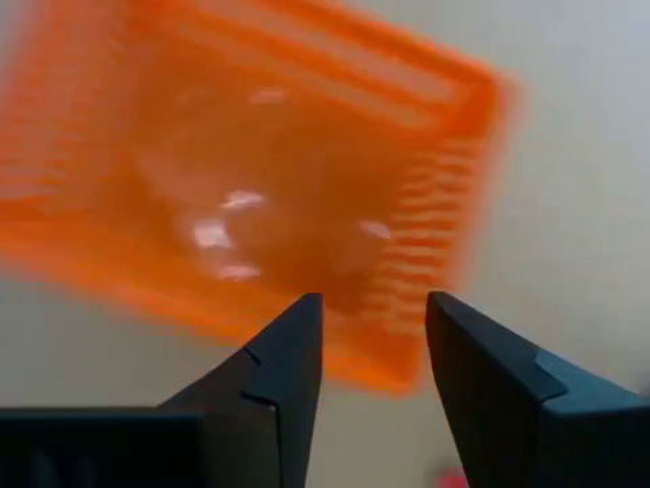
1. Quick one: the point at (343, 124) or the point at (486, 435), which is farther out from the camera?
the point at (343, 124)
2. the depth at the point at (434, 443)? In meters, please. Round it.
0.19 m
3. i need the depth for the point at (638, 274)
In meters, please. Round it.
0.19 m
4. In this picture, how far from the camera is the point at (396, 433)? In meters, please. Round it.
0.19 m
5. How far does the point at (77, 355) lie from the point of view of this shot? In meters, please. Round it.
0.19 m
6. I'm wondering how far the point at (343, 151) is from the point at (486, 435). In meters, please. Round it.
0.14 m
